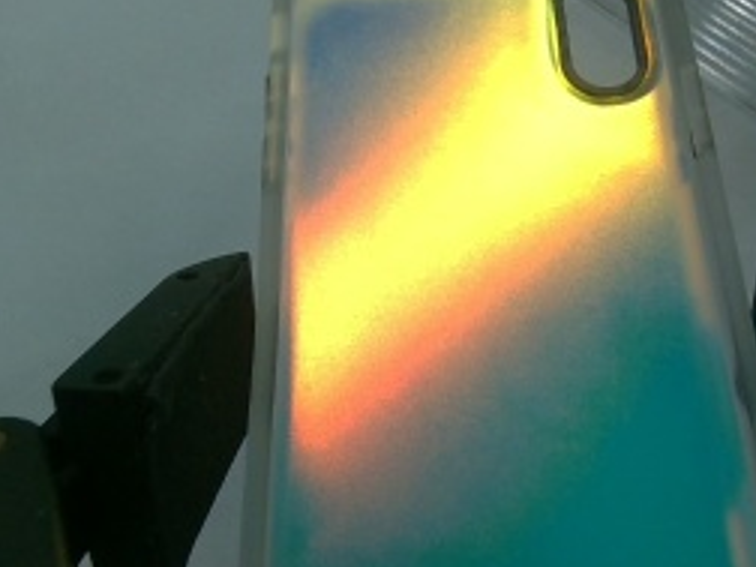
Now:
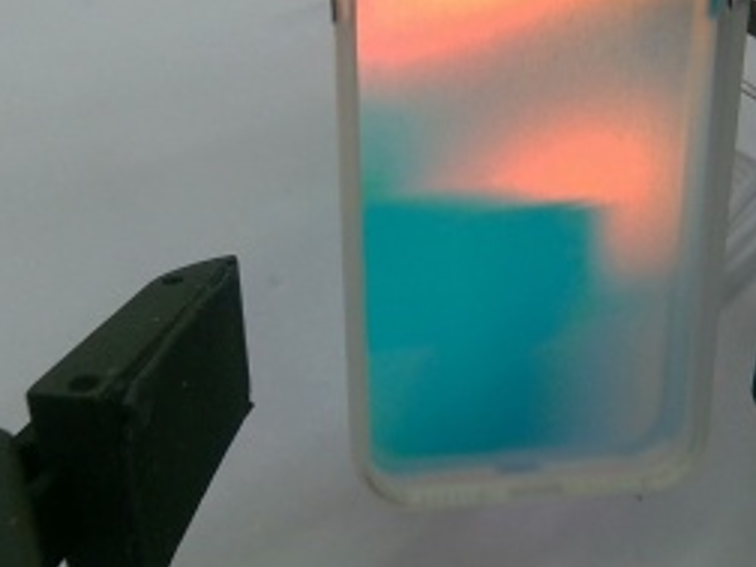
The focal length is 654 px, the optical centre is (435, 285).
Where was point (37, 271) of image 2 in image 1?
[153, 181]
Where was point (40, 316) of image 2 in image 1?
[163, 227]
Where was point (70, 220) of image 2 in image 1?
[178, 128]
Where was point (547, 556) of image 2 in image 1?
hidden
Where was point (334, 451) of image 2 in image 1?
hidden
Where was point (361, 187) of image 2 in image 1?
moved
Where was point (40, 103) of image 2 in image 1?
[129, 4]
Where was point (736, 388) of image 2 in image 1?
out of view
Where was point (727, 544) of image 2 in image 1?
out of view
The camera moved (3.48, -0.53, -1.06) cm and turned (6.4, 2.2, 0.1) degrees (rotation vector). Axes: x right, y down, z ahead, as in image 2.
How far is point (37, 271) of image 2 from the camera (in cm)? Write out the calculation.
In image 1: (153, 181)
Lens distortion: small
Corrected for the turn = (153, 181) rotated by (-6.4, -2.2, -0.1) degrees = (126, 254)
Shift in x = 126 - 37 = 89 px
Pixels from centre = 126 - 435 = -309 px
Depth = (focal length * move right - pixels from centre * move ahead) / shift = (654 * 3.48 - (-309) * (-1.06)) / 89 = (2275.92 - 327.54) / 89 = 1948.38 / 89 = 21.9 cm
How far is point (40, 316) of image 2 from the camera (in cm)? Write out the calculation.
In image 1: (163, 227)
Lens distortion: small
Corrected for the turn = (163, 227) rotated by (-6.4, -2.2, -0.1) degrees = (134, 300)
Shift in x = 134 - 40 = 94 px
Pixels from centre = 134 - 435 = -301 px
Depth = (focal length * move right - pixels from centre * move ahead) / shift = (654 * 3.48 - (-301) * (-1.06)) / 94 = (2275.92 - 319.06) / 94 = 1956.86 / 94 = 20.8 cm
